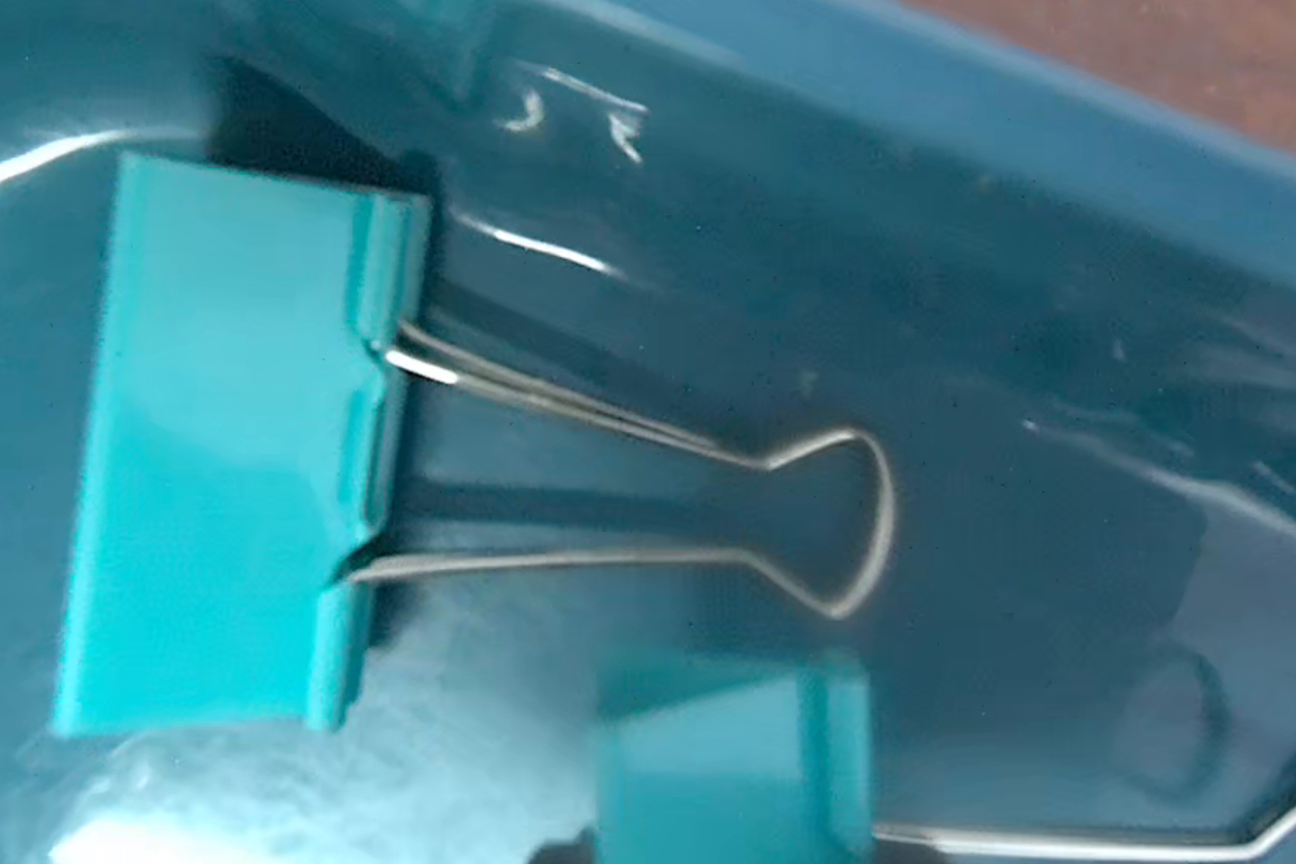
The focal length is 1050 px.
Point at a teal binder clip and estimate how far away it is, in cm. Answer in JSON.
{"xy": [265, 350], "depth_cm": 10.4}
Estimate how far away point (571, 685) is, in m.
0.119
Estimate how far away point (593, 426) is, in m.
0.118
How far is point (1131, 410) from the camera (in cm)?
11.5
